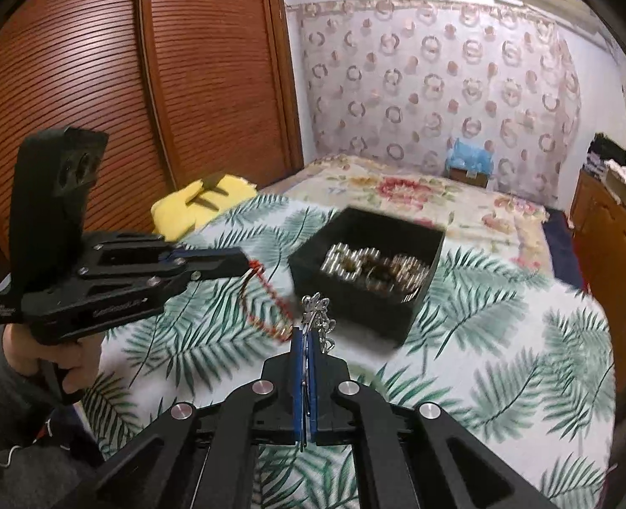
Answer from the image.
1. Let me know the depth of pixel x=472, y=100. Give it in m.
Looking through the camera, pixel x=472, y=100 is about 1.41 m away.
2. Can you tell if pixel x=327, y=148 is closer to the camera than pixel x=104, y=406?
No.
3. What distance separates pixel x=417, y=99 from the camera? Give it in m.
Pixel x=417, y=99 appears at a camera distance of 1.63 m.
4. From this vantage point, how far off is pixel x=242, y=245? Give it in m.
The estimated depth of pixel x=242, y=245 from the camera is 0.39 m.
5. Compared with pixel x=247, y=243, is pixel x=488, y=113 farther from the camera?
Yes.
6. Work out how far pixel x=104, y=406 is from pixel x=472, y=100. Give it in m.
In the real scene, pixel x=104, y=406 and pixel x=472, y=100 are separated by 2.30 m, point to point.
